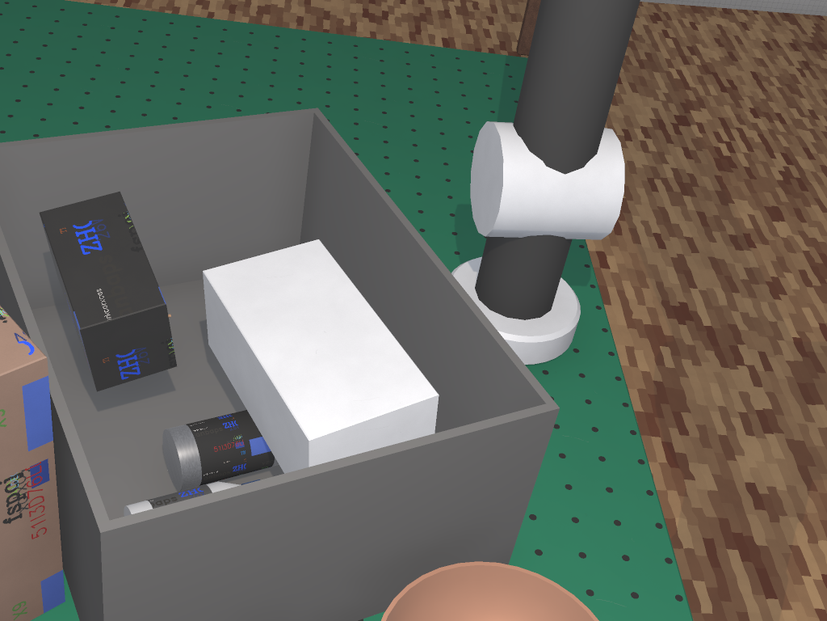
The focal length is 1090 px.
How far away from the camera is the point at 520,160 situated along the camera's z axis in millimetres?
899

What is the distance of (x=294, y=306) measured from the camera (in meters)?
0.817

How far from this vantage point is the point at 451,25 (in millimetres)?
3472

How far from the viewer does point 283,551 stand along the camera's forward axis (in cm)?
67.3

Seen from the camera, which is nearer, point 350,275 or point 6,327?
point 6,327

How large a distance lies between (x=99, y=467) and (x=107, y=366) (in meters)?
0.084

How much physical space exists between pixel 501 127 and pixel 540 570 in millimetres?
362

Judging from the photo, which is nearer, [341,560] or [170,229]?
[341,560]

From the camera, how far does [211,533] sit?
2.063 ft

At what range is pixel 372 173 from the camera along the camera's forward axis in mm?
1226

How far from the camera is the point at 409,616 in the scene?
0.729 metres

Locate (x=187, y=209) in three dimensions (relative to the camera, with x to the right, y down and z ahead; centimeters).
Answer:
(-20.1, -8.9, 97.1)

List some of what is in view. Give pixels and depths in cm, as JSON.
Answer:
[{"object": "box", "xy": [110, 290], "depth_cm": 78.6}]

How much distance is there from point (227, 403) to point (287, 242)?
0.666ft

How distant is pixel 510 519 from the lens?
77.8 cm

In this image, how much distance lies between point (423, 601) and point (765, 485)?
1496 mm

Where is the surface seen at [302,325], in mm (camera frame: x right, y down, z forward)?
(-81, 11, 801)

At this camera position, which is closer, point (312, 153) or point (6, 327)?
point (6, 327)
